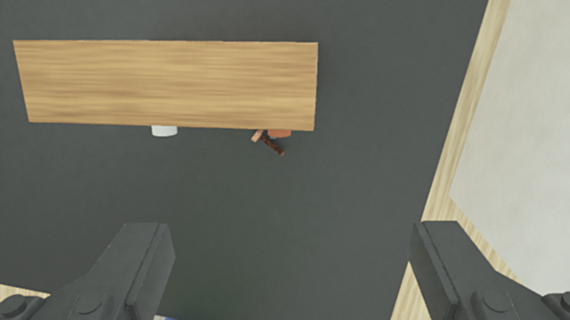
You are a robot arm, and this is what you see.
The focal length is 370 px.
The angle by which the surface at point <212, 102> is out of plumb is 90 degrees.
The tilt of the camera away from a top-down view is 18 degrees.
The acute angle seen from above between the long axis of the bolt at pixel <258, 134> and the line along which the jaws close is 37 degrees.
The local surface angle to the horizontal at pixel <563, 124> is 90 degrees.
